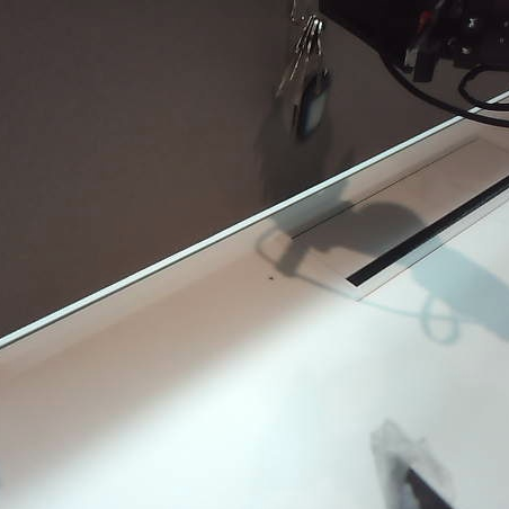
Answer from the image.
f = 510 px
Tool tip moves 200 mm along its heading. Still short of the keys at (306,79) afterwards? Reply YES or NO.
YES.

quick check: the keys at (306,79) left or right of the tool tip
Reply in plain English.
The keys at (306,79) lies to the gripper's right.

